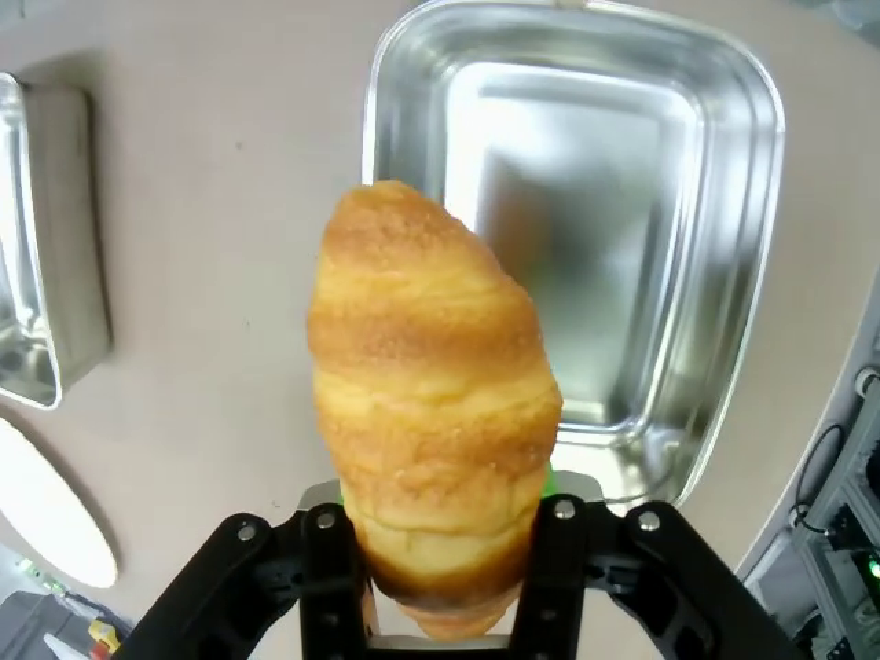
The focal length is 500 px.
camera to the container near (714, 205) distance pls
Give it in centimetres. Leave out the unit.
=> 16.6
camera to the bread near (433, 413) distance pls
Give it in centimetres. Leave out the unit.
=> 9.0
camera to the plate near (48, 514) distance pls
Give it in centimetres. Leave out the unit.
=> 35.0
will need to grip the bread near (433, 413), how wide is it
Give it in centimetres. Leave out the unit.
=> 4.8
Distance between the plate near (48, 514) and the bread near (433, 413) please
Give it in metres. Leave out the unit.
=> 0.484
